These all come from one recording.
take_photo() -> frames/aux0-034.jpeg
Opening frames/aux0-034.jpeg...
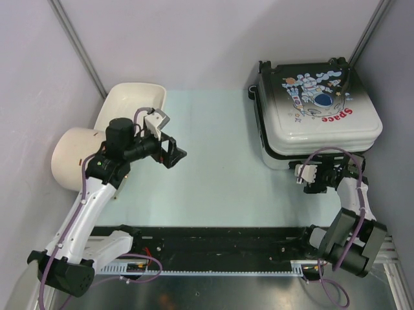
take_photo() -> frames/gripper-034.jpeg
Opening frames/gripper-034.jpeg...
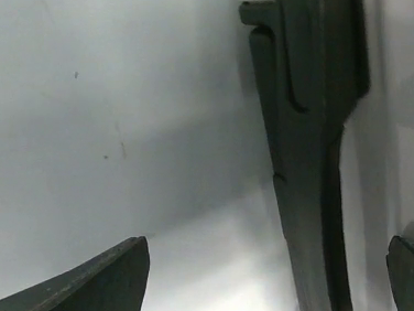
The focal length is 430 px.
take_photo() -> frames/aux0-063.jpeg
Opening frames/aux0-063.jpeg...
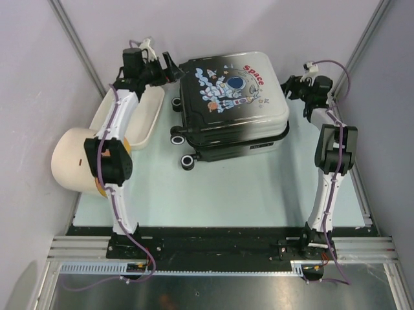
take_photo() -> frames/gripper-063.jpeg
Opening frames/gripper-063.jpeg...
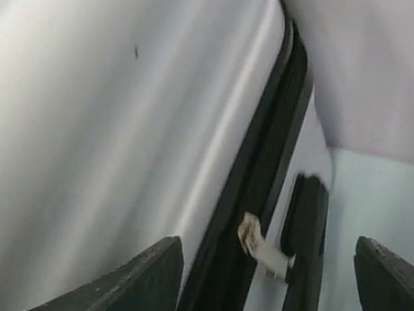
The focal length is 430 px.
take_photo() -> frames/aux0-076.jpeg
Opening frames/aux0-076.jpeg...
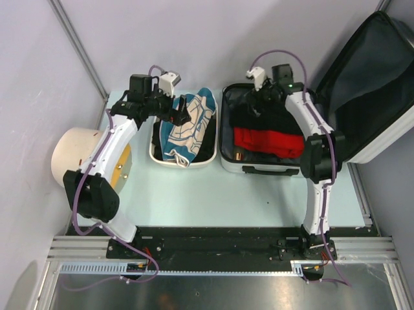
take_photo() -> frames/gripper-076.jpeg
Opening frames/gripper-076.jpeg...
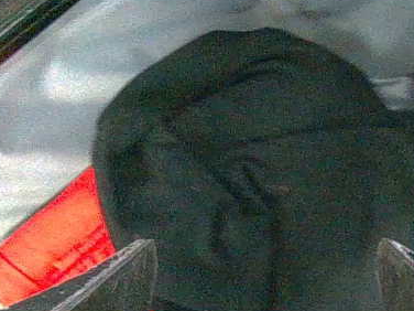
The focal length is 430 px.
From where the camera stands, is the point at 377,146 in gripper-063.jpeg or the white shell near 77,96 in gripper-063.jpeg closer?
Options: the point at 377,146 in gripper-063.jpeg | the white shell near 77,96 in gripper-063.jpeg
the white shell near 77,96 in gripper-063.jpeg
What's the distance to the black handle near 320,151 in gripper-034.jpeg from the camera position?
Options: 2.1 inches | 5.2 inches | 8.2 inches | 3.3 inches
5.2 inches
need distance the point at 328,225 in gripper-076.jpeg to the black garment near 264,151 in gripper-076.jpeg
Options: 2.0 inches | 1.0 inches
2.0 inches
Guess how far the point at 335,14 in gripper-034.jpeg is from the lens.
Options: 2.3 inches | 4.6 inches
4.6 inches
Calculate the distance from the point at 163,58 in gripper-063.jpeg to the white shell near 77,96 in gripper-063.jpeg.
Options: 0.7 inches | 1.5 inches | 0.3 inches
1.5 inches
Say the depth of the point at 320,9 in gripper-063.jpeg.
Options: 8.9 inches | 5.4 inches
8.9 inches
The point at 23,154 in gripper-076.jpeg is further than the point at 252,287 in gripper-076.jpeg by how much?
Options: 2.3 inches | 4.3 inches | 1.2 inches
1.2 inches
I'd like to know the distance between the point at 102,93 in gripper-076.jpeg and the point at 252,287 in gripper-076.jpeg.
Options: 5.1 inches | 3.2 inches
5.1 inches
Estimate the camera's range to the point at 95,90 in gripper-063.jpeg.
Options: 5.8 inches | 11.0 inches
5.8 inches
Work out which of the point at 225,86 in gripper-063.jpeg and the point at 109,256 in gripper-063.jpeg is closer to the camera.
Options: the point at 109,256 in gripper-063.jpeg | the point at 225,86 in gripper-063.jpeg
the point at 109,256 in gripper-063.jpeg
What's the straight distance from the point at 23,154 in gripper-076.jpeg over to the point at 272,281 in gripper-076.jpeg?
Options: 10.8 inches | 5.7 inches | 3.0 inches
5.7 inches
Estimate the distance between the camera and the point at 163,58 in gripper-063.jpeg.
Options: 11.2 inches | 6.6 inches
6.6 inches
